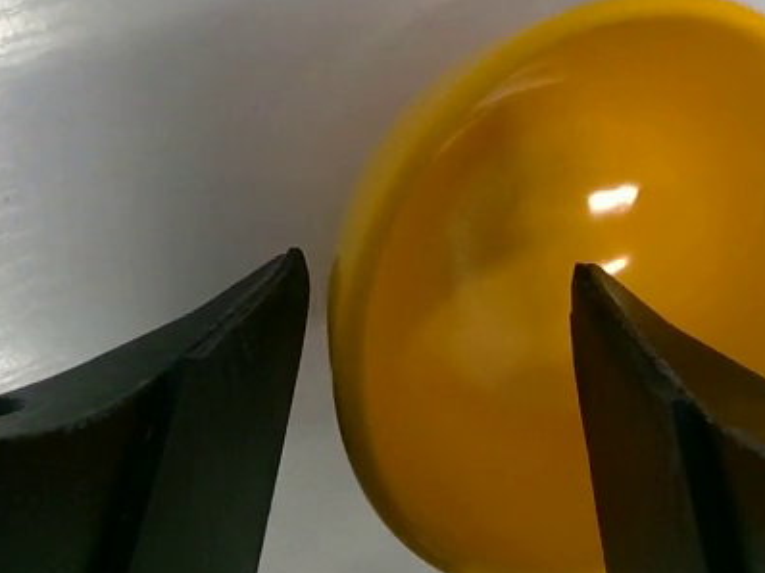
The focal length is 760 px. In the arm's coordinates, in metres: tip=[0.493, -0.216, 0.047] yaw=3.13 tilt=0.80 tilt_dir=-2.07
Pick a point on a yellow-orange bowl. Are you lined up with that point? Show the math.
Yellow-orange bowl: at (625, 262)
Spot straight below the gripper: (431, 271)
Gap right in the picture ≈ 0.046 m
Gap up in the picture ≈ -0.002 m
Picture right, in the arm's axes = (cos(yaw), sin(yaw)) = (cos(3.13), sin(3.13)) = (-1.000, 0.012)
Picture up, in the arm's axes = (-sin(yaw), cos(yaw)) = (-0.012, -1.000)
Move = gap right × picture right + gap up × picture up = 0.046 × (-1.000, 0.012) + (-0.002) × (-0.012, -1.000) = (-0.046, 0.003) m
Target = tip + move = (0.493, -0.216) + (-0.046, 0.003) = (0.447, -0.213) m
Length of the move = √((-0.046)² + 0.003²) = 0.046 m
Lined up (within 0.02 m)? 0.046 ≥ 0.02, so no
